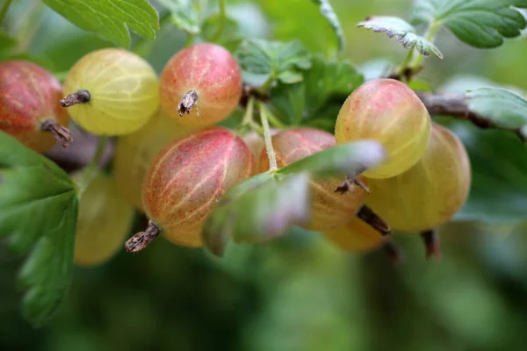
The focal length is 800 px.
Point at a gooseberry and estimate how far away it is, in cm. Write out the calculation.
Location: (191, 184)
Edges: (134, 251), (234, 132)
Size in pixels = sqrt((234 - 134)**2 + (251 - 132)**2) = 155 px
Real size ~ 2.6 cm
Distance from the camera = focal length * real size / size in pixels = 800 * 2.6 / 155 = 13.4 cm
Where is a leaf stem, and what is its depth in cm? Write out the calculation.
Location: (268, 139)
Edges: (261, 103), (274, 170)
Size in pixels = sqrt((274 - 261)**2 + (170 - 103)**2) = 68 px
Real size ~ 1.1 cm
Distance from the camera = focal length * real size / size in pixels = 800 * 1.1 / 68 = 12.9 cm
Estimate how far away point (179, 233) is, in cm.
13.3
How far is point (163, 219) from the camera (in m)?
0.13
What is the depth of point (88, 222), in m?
0.17
